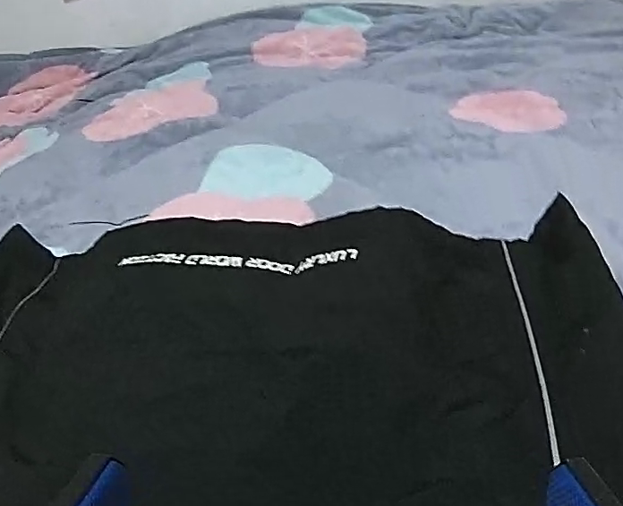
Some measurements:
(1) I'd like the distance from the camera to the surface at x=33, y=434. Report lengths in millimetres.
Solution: 278 mm
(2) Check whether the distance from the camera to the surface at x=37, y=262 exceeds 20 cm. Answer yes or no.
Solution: Yes
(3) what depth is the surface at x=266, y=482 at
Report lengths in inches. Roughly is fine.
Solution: 10 in
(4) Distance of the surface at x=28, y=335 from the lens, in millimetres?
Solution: 345 mm
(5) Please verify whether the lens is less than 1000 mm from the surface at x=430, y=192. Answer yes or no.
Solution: Yes
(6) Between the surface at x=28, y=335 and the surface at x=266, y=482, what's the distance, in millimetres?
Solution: 211 mm
